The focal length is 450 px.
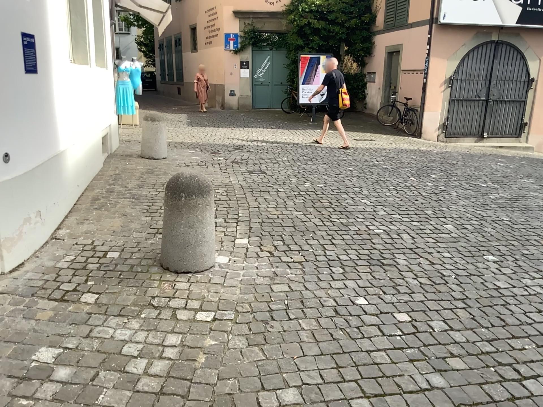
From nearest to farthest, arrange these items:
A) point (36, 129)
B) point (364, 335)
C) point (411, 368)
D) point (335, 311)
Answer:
point (411, 368) < point (364, 335) < point (335, 311) < point (36, 129)

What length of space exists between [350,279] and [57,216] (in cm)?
241

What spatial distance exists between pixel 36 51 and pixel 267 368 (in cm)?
286

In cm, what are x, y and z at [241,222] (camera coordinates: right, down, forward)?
(-24, 18, 424)

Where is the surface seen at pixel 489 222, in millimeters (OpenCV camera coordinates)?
(2373, 201, 4805)

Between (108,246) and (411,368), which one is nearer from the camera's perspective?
(411,368)

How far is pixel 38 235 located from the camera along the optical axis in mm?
3273

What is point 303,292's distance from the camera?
2951mm

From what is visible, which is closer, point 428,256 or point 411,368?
point 411,368

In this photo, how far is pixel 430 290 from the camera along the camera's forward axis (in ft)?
10.2

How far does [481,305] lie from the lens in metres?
2.96

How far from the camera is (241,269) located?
324 cm

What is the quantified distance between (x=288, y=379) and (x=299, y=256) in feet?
4.86

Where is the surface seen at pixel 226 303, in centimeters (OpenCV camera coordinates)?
(-25, 61, 276)

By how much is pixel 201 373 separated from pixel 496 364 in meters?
1.52

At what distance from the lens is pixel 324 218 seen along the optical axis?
451cm

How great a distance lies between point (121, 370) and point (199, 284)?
3.06 ft

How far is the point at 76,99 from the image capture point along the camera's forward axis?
466 cm

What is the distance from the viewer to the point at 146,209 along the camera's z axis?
443 centimetres

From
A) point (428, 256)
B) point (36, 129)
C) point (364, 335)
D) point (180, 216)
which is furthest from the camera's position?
point (428, 256)

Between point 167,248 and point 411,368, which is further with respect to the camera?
point 167,248

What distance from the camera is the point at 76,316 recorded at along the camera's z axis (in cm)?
253

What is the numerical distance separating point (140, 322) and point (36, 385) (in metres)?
0.62
